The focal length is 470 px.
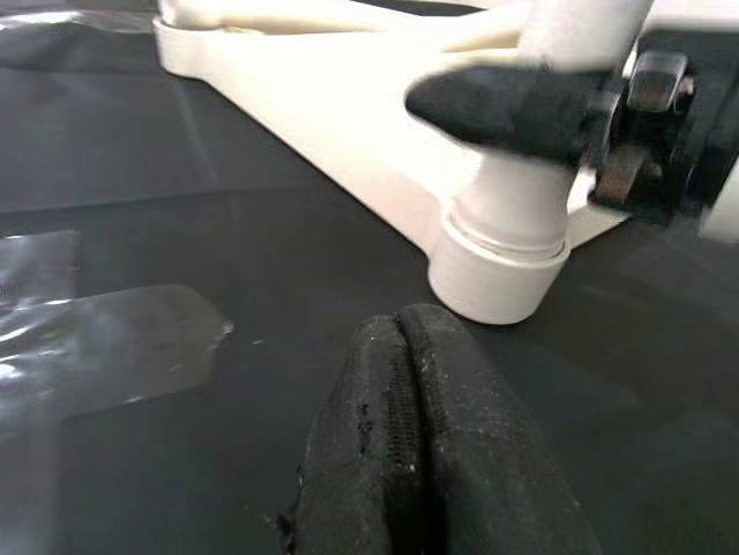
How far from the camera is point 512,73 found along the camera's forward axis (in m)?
0.15

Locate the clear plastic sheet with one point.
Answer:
[103, 337]

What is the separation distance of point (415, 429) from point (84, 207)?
0.742ft

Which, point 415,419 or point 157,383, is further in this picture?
point 157,383

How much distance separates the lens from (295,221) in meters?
0.25

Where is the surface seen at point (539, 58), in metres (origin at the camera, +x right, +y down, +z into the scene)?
(0.053, -0.072, 0.151)

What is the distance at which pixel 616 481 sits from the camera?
158 millimetres

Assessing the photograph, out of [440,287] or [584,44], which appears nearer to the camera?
[584,44]

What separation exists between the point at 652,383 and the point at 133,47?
1.526 ft

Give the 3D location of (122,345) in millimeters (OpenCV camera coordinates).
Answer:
(-90, 23, 167)

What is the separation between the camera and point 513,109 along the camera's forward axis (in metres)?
0.15

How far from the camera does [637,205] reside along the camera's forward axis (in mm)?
155

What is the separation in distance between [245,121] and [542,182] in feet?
0.78

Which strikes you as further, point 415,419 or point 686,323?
point 686,323

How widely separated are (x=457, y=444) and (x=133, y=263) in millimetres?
184

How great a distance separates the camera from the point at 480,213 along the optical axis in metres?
0.19

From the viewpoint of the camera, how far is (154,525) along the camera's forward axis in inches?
4.89

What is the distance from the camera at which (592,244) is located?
278mm
